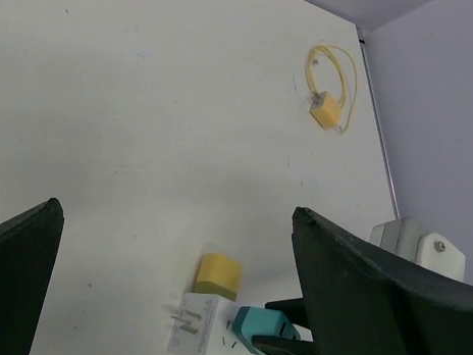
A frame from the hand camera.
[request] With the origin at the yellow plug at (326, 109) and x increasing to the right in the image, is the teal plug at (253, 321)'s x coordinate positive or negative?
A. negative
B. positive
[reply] A.
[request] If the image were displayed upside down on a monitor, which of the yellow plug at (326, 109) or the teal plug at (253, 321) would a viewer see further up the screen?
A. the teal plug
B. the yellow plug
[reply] A.
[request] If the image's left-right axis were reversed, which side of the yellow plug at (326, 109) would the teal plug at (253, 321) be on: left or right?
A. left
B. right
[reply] B.
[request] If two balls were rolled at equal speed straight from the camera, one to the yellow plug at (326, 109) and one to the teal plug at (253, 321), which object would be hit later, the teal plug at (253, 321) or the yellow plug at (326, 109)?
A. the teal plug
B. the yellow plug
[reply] B.
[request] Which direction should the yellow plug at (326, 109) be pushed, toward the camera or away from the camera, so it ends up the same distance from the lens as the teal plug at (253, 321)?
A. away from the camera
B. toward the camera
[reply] B.
